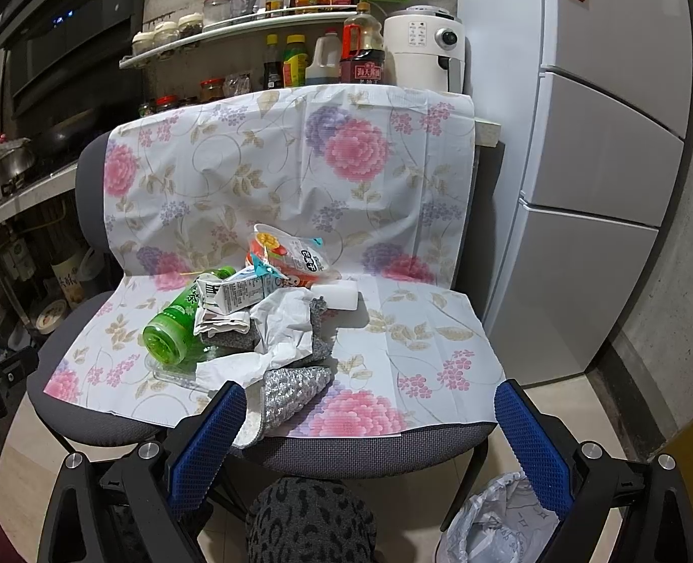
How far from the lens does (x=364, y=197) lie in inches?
21.14

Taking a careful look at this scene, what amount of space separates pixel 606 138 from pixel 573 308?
448mm

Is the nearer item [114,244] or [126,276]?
[114,244]

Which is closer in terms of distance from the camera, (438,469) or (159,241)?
(159,241)

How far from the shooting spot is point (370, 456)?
0.301 meters

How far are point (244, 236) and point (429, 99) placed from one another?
42.6 centimetres

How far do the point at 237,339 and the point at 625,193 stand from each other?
804mm

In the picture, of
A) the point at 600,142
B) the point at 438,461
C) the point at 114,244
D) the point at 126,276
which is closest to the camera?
the point at 438,461

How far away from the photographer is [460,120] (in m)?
0.473

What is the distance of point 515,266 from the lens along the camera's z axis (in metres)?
0.575

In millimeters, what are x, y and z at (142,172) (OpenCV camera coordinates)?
(-414, -224, 502)

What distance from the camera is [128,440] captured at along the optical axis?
30.2 cm

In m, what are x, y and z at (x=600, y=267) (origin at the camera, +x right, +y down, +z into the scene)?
(0.619, -0.044, 0.577)

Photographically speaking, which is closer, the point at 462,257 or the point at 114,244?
the point at 114,244

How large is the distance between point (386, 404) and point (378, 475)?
0.289ft

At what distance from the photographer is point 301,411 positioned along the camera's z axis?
342mm

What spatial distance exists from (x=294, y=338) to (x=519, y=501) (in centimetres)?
55.2

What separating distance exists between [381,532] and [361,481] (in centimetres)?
15.0

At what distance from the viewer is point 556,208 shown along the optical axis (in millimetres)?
500

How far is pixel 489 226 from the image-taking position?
67.5 centimetres

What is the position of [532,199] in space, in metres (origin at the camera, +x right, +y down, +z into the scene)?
(0.343, -0.159, 0.493)

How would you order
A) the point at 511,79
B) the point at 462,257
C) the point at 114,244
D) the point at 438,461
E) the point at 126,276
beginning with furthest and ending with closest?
1. the point at 462,257
2. the point at 126,276
3. the point at 114,244
4. the point at 511,79
5. the point at 438,461

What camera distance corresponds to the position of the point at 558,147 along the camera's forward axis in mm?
424
